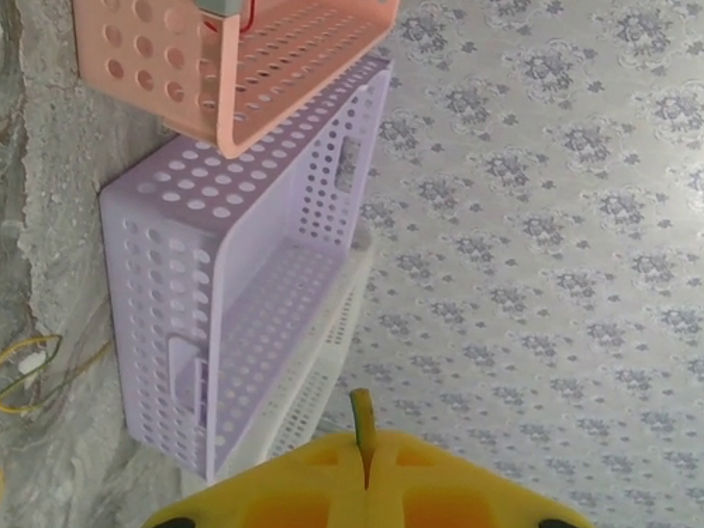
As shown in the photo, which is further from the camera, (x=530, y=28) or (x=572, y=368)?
(x=572, y=368)

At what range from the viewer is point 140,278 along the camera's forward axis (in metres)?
0.32

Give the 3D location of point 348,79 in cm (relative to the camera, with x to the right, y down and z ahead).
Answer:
(-0.3, -15.1, 45.1)

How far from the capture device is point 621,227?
608 mm

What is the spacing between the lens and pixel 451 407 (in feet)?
2.89

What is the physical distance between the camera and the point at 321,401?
80.8 centimetres

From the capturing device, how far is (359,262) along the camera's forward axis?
2.188 ft

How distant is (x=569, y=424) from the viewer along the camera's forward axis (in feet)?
2.69

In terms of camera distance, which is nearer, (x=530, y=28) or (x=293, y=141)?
(x=293, y=141)

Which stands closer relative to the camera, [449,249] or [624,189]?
[624,189]

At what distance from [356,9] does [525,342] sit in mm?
495

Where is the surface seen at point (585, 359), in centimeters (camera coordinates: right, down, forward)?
(31.3, 12.8, 73.7)

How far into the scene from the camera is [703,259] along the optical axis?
23.64 inches

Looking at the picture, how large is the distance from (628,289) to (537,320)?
0.12 m

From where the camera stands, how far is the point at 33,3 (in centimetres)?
21.6

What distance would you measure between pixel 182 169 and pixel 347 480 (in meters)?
0.28

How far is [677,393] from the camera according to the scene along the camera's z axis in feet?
2.37

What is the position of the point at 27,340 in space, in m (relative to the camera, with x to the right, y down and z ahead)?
(-0.168, 0.039, 0.286)

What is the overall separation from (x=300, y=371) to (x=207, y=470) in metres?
0.15

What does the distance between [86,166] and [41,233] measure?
0.04 m

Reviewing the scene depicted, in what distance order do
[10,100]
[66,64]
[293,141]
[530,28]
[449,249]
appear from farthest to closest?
[449,249]
[530,28]
[293,141]
[66,64]
[10,100]

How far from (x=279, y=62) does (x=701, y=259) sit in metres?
0.52

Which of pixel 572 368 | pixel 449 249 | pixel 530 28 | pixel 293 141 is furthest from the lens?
pixel 572 368
